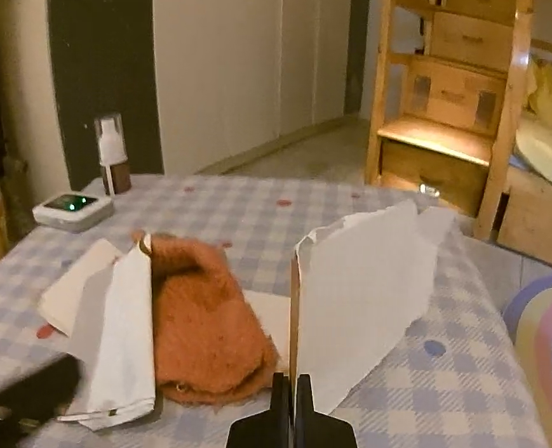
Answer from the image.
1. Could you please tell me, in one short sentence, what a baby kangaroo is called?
A baby kangaroo is called a joey.
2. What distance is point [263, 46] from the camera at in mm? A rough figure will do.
1649
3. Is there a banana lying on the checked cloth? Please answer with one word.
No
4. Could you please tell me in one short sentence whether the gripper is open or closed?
The gripper appears to be closed.
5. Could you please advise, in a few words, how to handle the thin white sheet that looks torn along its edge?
Gently, to avoid tearing it further.
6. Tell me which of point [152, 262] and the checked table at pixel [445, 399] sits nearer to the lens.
checked table at pixel [445, 399]
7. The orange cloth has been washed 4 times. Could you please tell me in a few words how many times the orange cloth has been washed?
4 times
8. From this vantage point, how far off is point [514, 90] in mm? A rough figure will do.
982
